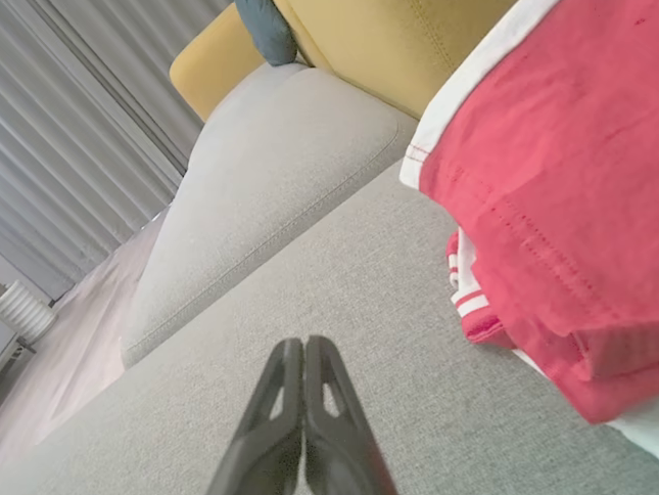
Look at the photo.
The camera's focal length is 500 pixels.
Prompt: pixel column 279, row 142 or pixel column 94, row 317 nearer to camera
Response: pixel column 279, row 142

Prompt: In terms of depth, which comes first from the camera: pixel column 189, row 32 or pixel column 613, row 377?
Response: pixel column 613, row 377

Prompt: What's the distance to pixel column 163, row 54 from the camera position?
Response: 358.3 cm

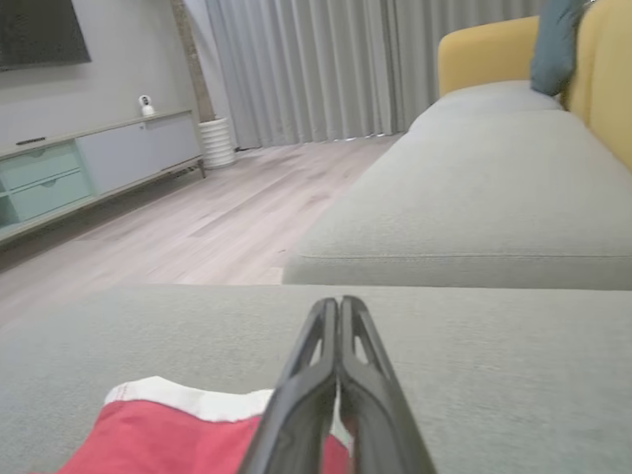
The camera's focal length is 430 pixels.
Prompt: pixel column 178, row 100 or pixel column 7, row 90 nearer to camera
Response: pixel column 7, row 90

Prompt: In terms of depth, which comes first from the camera: pixel column 2, row 55 or pixel column 513, row 149?
Response: pixel column 513, row 149

Prompt: What's the distance to pixel column 381, row 57 from the camera position?
Response: 358.0 cm

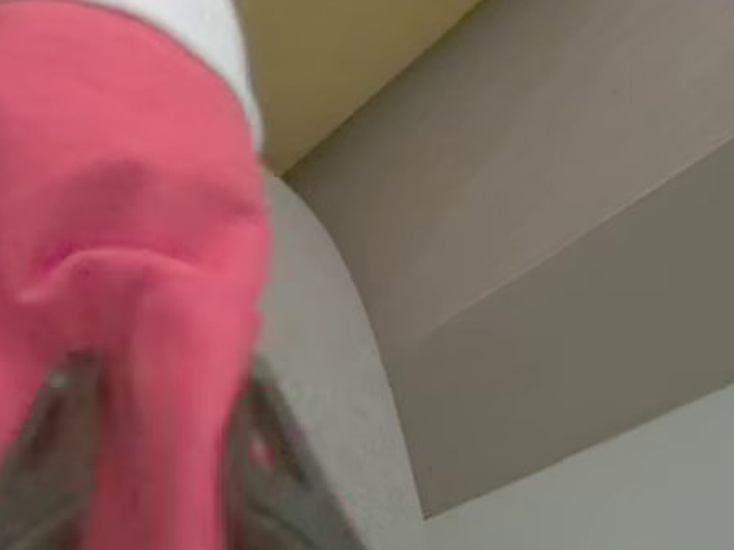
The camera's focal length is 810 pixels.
Prompt: pixel column 580, row 468 or pixel column 680, row 316 nearer to camera
Response: pixel column 680, row 316

Prompt: In terms of depth, which comes first from the camera: pixel column 575, row 210 or pixel column 345, row 148?
Response: pixel column 575, row 210

Prompt: What's the distance to pixel column 596, row 123 from the camera position?
Response: 49.6 cm

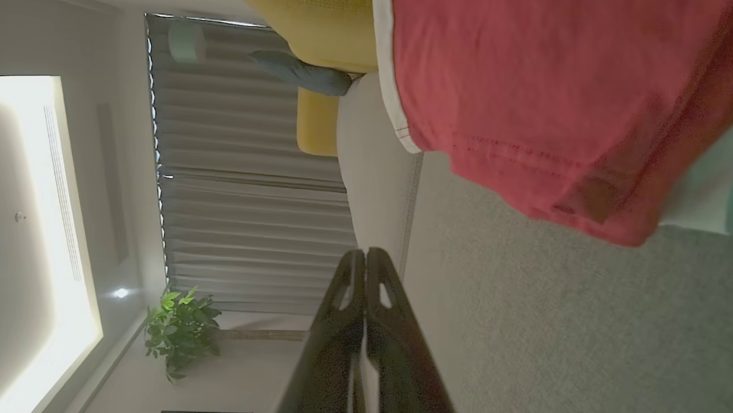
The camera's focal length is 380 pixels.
Prompt: pixel column 304, row 162 or pixel column 637, row 349 nearer to camera
Response: pixel column 637, row 349

Prompt: In terms of depth, which comes first from the camera: pixel column 72, row 283 or pixel column 521, row 350?
Response: pixel column 521, row 350

Prompt: What's the distance to pixel column 654, row 366 from the camera position?
Response: 13.0 cm

